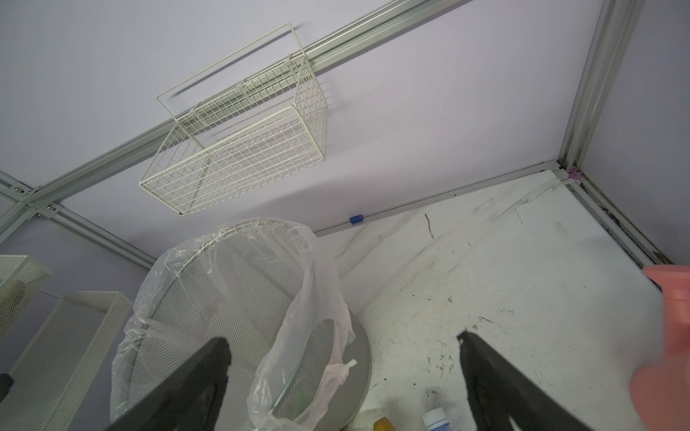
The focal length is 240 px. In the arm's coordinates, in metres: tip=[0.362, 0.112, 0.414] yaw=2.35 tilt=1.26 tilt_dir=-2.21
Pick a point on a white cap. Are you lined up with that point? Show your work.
White cap: at (432, 415)
Where the gripper would land if it went straight down: (450, 424)
Offset right in the picture: about -0.018 m
Offset up in the picture: about 0.008 m
Picture right, in the arm's axes = (cos(yaw), sin(yaw)) = (cos(2.35), sin(2.35)) = (-0.703, 0.711)
Picture up, in the arm's axes = (-sin(yaw), cos(yaw)) = (-0.711, -0.703)
Move = offset right * picture right + offset up * picture up = -0.018 * (-0.703, 0.711) + 0.008 * (-0.711, -0.703) = (0.007, -0.018) m
New position = tip + move = (0.362, 0.112) + (0.007, -0.018) = (0.369, 0.094) m
Length of the move = sqrt(0.007^2 + (-0.018)^2) = 0.019 m
Lined up (within 0.02 m)? 0.019 < 0.02, so yes
